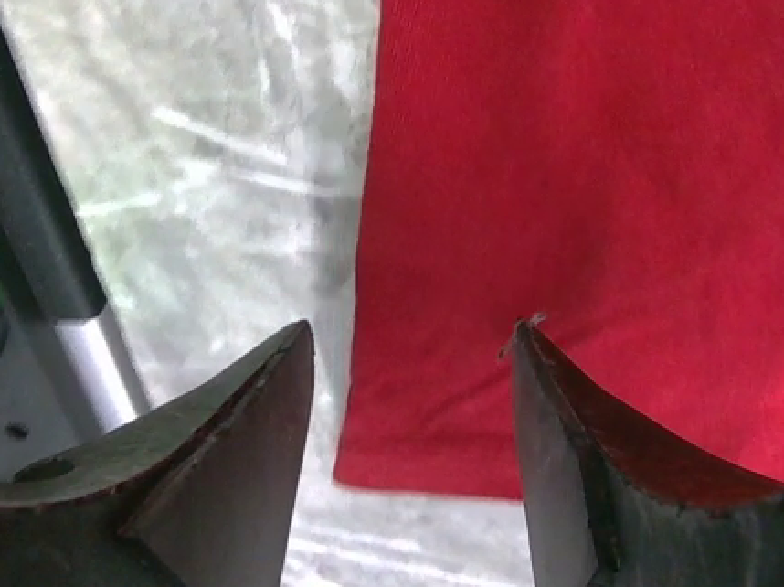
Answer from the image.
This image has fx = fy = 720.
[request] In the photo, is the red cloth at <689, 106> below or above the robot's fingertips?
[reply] above
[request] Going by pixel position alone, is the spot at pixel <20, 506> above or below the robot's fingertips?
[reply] below
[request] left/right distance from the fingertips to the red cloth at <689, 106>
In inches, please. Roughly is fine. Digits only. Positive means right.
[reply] 2
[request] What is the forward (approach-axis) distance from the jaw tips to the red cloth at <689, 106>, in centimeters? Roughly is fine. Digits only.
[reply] 1
